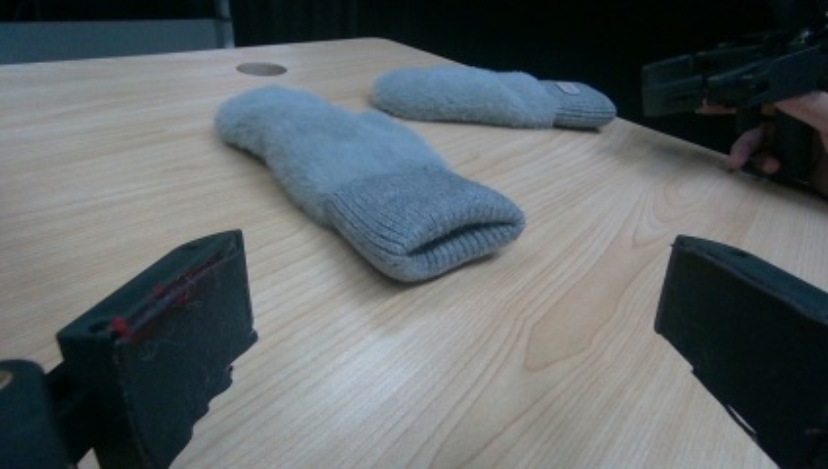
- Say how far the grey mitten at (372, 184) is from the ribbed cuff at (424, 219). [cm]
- I get 3.6 cm.
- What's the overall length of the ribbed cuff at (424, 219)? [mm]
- Looks like 89 mm.
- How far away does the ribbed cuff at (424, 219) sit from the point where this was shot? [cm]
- I'd say 19.3 cm.
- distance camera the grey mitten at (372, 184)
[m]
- I'd say 0.211 m.
